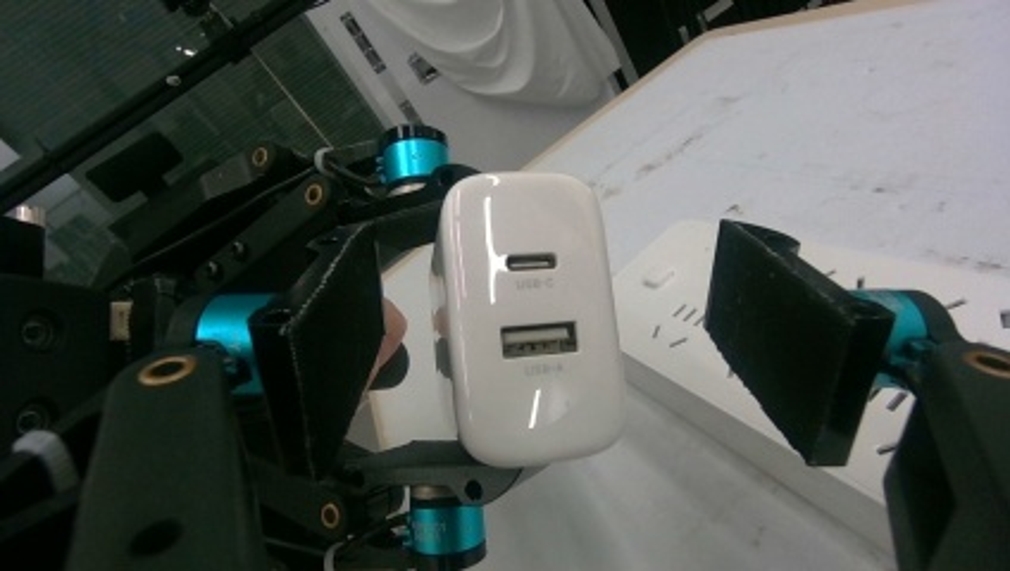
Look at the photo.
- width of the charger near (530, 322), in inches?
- Approximately 1.1 in.
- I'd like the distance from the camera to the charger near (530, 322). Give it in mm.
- Approximately 84 mm.
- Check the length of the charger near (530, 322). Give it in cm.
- Approximately 4.8 cm.
